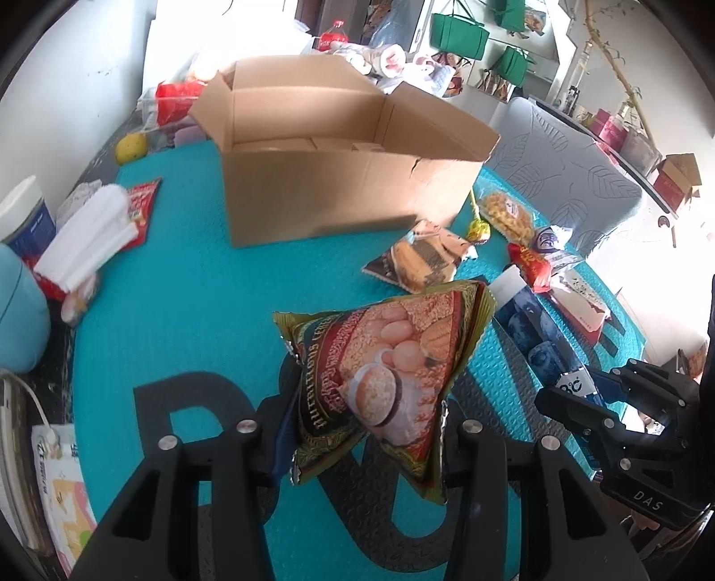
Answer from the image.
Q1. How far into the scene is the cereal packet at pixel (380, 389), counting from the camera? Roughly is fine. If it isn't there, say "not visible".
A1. 8 cm.

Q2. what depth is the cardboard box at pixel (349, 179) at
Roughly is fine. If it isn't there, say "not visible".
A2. 19 cm.

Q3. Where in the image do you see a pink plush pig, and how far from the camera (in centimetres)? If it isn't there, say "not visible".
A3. not visible

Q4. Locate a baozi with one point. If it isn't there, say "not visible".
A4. not visible

